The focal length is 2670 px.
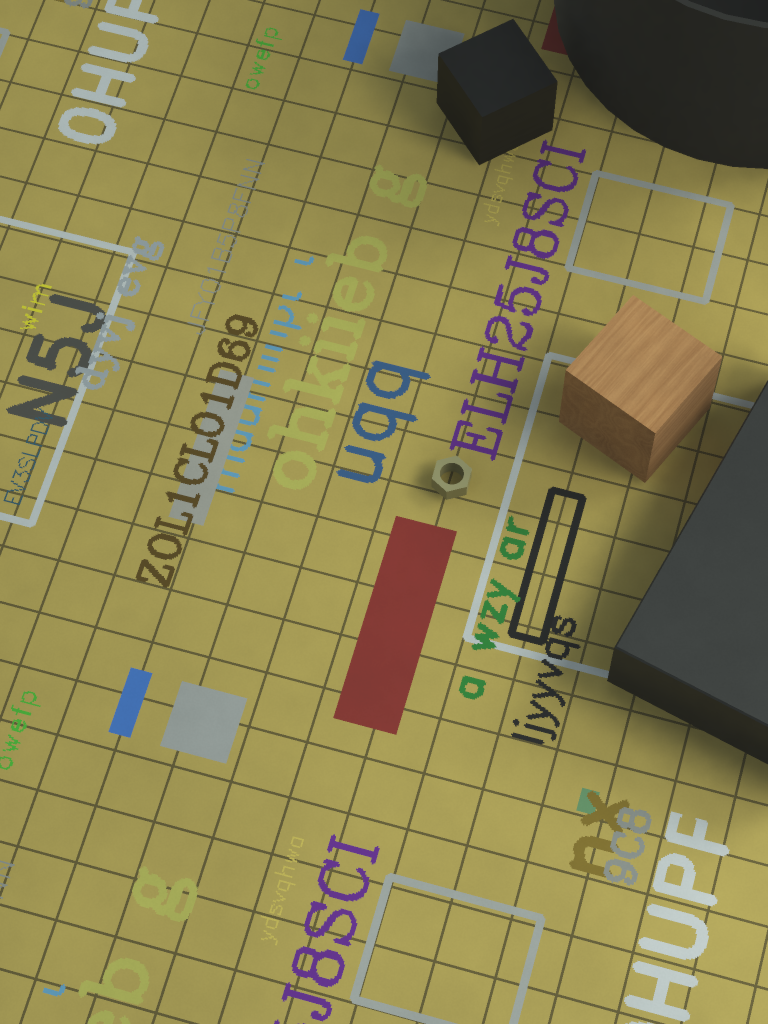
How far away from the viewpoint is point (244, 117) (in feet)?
4.18

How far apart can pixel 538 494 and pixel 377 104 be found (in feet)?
0.72

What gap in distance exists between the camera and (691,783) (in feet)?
3.71

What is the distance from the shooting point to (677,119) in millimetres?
1244

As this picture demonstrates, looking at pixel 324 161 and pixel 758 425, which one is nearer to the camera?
pixel 758 425

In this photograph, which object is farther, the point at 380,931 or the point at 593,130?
the point at 593,130

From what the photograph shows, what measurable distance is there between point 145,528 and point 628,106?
12.08 inches

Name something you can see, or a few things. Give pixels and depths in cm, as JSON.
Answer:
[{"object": "cube", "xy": [496, 91], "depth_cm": 123.4}]

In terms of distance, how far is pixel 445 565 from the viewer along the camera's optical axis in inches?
46.26

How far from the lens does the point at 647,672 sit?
112.0cm

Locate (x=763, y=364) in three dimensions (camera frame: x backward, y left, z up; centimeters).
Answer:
(-121.9, -17.3, 6.7)

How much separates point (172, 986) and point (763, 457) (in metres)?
0.34

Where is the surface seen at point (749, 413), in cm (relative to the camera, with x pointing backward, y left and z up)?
(-116.4, -15.9, 4.3)

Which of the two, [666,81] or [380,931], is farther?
[666,81]

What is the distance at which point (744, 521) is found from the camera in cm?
114.2

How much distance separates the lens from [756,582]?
1129mm

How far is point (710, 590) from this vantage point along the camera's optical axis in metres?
1.13

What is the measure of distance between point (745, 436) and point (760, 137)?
0.535 ft
